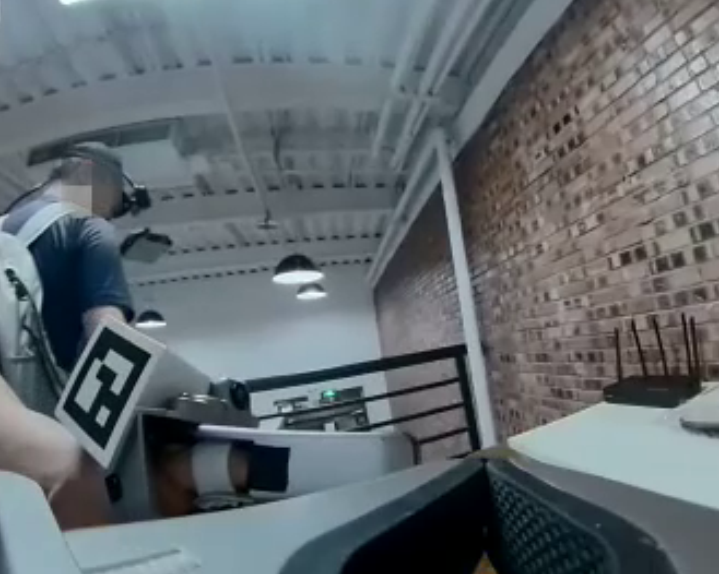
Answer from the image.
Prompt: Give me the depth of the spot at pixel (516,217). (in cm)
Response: 160.6 cm from the camera.

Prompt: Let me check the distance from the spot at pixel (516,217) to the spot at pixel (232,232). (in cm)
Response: I get 413.9 cm.

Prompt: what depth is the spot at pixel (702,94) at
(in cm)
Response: The spot at pixel (702,94) sits about 51.1 cm away.

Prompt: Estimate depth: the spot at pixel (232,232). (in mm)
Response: 4799 mm, roughly.

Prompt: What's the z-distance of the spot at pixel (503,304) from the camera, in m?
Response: Roughly 1.828 m.

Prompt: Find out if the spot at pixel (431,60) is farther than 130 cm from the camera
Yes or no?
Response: yes

